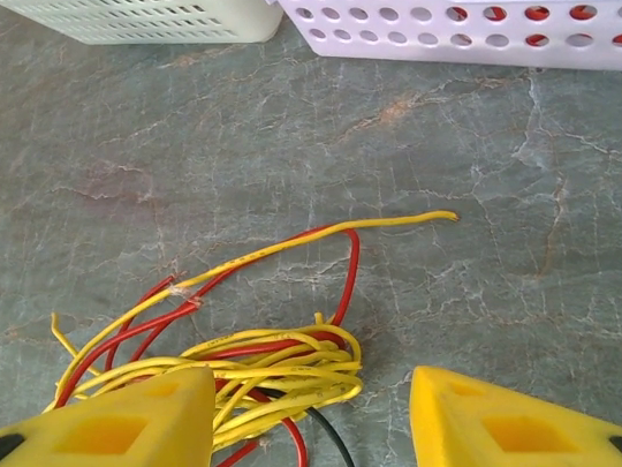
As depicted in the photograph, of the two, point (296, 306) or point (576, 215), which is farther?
point (296, 306)

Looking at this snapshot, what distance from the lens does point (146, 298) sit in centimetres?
24.5

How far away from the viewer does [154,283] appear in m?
0.248

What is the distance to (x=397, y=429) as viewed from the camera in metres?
0.172

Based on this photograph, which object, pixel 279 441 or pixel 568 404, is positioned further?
pixel 279 441

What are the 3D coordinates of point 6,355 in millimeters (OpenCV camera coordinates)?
(-189, 76, 280)

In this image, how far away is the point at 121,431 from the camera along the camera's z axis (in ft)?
0.239

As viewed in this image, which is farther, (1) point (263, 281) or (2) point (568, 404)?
(1) point (263, 281)

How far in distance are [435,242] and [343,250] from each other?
1.63 inches

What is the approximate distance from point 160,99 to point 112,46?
3.69 inches

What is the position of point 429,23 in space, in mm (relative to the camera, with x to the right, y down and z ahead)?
(50, -88, 185)

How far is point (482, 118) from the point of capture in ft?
0.651

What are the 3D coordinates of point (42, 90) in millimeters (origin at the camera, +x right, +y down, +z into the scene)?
(-227, -121, 374)

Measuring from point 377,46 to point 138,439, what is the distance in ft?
0.660

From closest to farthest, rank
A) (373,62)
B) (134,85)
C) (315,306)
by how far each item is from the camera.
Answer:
(315,306)
(373,62)
(134,85)

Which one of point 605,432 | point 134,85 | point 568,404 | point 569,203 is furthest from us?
point 134,85

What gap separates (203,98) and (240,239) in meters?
0.106

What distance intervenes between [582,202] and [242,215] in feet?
0.509

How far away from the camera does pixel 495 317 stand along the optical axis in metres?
0.170

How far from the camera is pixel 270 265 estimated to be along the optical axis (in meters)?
0.220

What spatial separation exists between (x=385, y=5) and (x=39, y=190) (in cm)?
27.6

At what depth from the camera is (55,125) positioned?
1.137ft

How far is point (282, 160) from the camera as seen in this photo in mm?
238
